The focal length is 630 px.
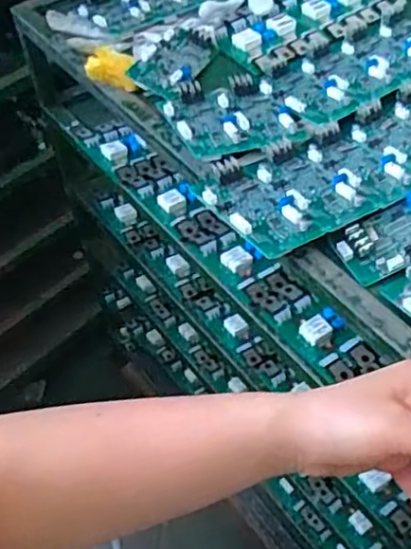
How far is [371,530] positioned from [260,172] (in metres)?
0.402

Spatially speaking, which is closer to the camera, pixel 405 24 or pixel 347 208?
pixel 347 208

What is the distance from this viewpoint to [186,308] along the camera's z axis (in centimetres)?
70.9

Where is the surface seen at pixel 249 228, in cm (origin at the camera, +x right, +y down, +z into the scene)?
(3.0, -3.2, 43.5)

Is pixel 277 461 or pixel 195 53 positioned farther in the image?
pixel 195 53

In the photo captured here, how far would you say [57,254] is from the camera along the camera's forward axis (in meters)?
1.074

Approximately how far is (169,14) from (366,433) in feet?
1.558

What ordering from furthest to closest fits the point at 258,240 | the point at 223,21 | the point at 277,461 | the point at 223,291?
the point at 223,21, the point at 223,291, the point at 258,240, the point at 277,461

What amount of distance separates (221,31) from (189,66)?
7.6 cm

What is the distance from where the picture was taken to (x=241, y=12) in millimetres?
643

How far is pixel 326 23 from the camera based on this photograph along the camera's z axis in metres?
0.628

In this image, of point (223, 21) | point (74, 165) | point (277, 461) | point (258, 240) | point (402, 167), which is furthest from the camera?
point (74, 165)

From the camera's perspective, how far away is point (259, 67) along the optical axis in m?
0.587

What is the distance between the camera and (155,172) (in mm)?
665

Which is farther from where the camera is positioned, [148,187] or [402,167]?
[148,187]

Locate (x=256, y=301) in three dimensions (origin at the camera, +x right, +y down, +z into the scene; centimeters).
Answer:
(4.5, 2.4, 55.7)

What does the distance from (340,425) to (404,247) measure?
16.2cm

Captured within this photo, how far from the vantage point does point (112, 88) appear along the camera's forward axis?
57.6 centimetres

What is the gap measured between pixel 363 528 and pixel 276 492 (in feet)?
0.548

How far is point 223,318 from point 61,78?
359 mm

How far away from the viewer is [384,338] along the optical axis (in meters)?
0.400

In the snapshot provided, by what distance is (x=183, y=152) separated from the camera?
520 millimetres

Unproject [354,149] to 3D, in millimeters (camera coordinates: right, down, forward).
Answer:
(121, -101, 509)
